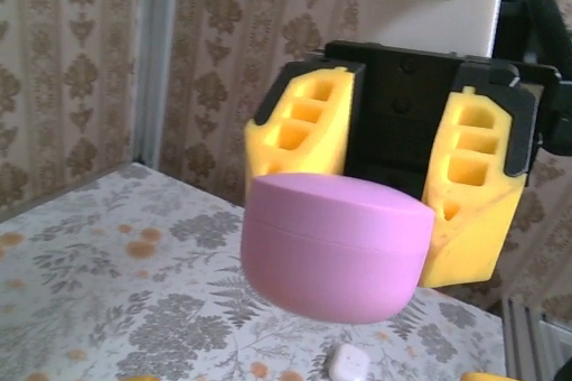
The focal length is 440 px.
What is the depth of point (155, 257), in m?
0.607
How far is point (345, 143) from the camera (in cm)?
15.4
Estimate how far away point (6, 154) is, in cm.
59.7
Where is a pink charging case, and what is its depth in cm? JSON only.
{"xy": [335, 245], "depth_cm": 7.6}
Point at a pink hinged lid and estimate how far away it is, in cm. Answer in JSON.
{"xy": [345, 211], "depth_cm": 7.5}
